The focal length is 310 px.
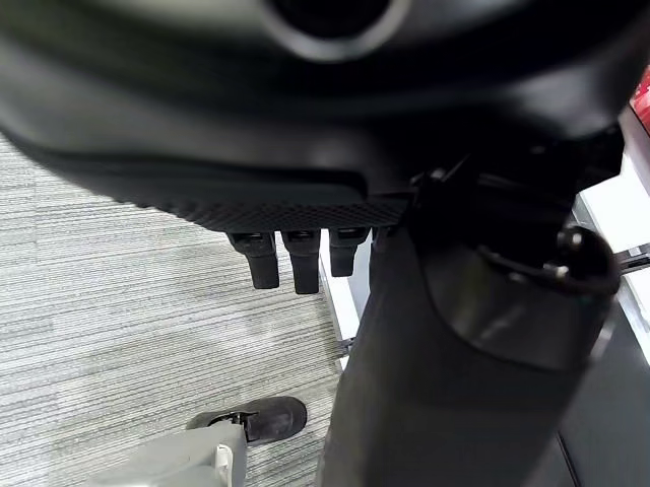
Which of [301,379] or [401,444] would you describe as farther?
[301,379]

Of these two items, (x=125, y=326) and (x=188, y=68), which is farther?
(x=125, y=326)

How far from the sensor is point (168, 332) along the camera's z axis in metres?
0.57

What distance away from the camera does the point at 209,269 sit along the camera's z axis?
24.48 inches

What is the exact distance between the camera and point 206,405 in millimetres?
565

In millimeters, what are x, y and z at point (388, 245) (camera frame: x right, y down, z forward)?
(11, -3, 70)

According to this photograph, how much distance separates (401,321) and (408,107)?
3.8 centimetres

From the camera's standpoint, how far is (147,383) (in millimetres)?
544

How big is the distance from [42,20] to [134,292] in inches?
24.99

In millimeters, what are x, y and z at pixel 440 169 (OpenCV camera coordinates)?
(19, -16, 58)

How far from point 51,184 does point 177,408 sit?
1.533ft

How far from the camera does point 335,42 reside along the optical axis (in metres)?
0.04

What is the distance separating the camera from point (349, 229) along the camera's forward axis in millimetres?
103

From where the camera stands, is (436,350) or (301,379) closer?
(436,350)

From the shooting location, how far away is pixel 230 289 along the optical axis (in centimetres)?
62.5

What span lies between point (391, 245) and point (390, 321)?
1.7cm

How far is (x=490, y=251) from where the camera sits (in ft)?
0.18

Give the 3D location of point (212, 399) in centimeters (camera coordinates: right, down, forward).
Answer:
(-23.2, 26.3, 57.1)

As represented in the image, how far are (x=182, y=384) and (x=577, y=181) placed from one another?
2.130 ft

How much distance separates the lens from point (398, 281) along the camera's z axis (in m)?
0.06

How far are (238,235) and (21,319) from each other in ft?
2.05
